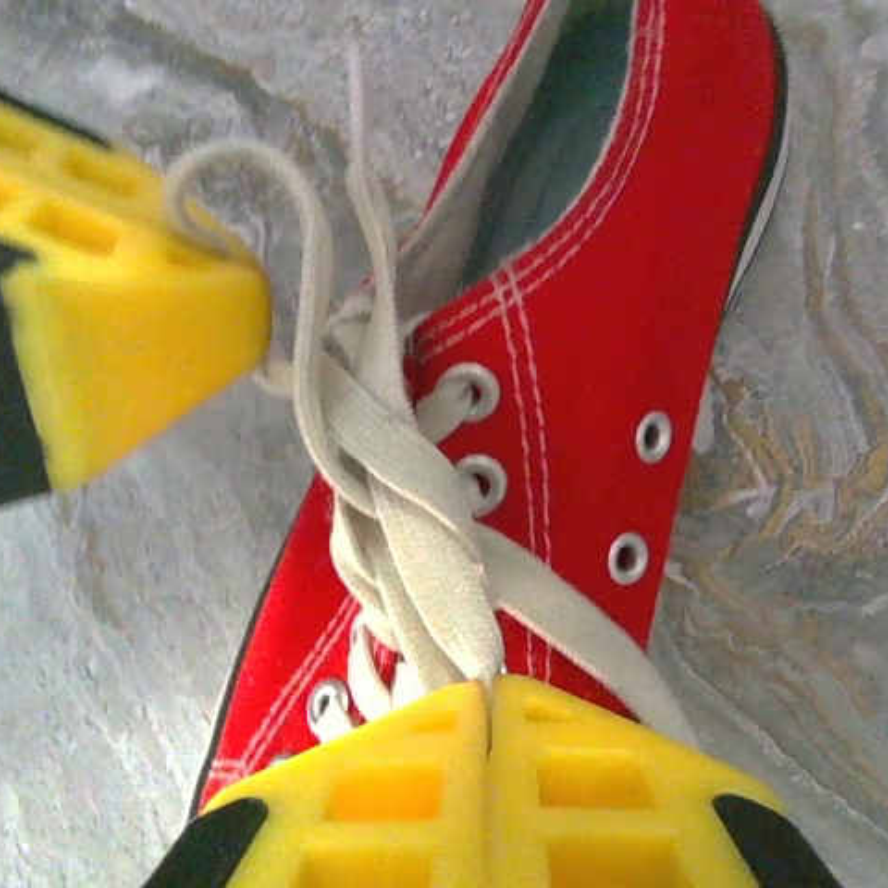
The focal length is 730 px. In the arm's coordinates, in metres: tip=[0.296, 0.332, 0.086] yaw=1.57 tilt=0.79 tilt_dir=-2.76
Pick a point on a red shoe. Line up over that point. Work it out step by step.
Red shoe: at (598, 211)
Where the gripper would land: (600, 691)
Gap right in the image ≈ 0.016 m
Gap up in the image ≈ 0.080 m
Image right, in the arm's axes = (cos(yaw), sin(yaw)) = (cos(1.57), sin(1.57)) = (0.001, 1.000)
Image up, in the arm's axes = (-sin(yaw), cos(yaw)) = (-1.000, 0.001)
Move = gap right × image right + gap up × image up = 0.016 × (0.001, 1.000) + 0.080 × (-1.000, 0.001) = (-0.080, 0.016) m
New position = tip + move = (0.296, 0.332) + (-0.080, 0.016) = (0.216, 0.348) m
Length of the move = √((-0.080)² + 0.016²) = 0.082 m
Already lined up (within 0.02 m)? 0.082 ≥ 0.02, so no
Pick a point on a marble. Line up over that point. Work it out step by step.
Marble: at (861, 629)
Where the gripper would land: (600, 691)
Gap right in the image ≈ 0.052 m
Gap up in the image ≈ 0.011 m
Image right, in the arm's axes = (cos(yaw), sin(yaw)) = (cos(1.57), sin(1.57)) = (0.001, 1.000)
Image up, in the arm's axes = (-sin(yaw), cos(yaw)) = (-1.000, 0.001)
Move = gap right × image right + gap up × image up = 0.052 × (0.001, 1.000) + 0.011 × (-1.000, 0.001) = (-0.011, 0.052) m
New position = tip + move = (0.296, 0.332) + (-0.011, 0.052) = (0.285, 0.384) m
Length of the move = √((-0.011)² + 0.052²) = 0.053 m
Already lined up (within 0.02 m)? 0.053 ≥ 0.02, so no
